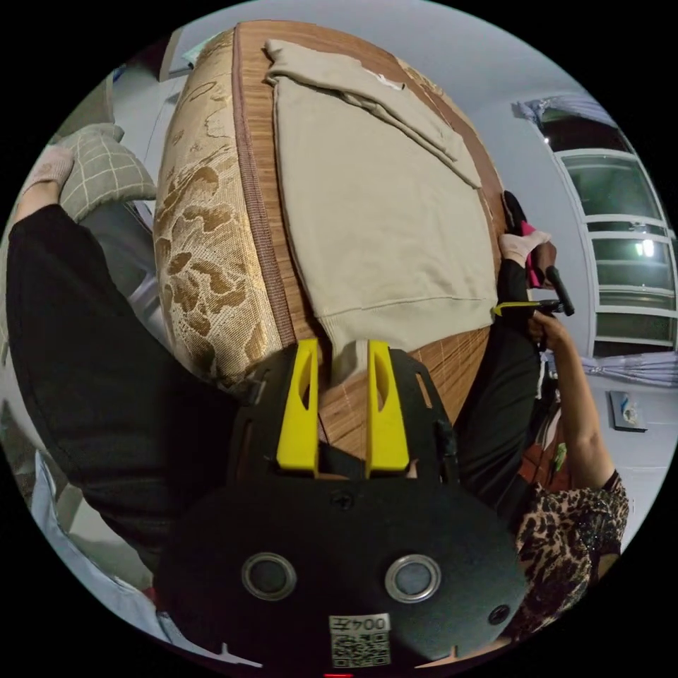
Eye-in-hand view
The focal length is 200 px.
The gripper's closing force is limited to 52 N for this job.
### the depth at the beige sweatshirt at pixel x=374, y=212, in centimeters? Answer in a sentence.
It's about 21.9 cm away.

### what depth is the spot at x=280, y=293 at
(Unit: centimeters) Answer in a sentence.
I'd say 16.8 cm.

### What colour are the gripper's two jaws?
The gripper's jaws are yellow.

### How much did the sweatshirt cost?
The photo can't tell me what the sweatshirt cost.

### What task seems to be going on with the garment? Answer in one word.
Folding

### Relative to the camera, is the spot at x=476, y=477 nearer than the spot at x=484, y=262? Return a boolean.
True

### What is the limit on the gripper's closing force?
The closing force is limited to 52 N.

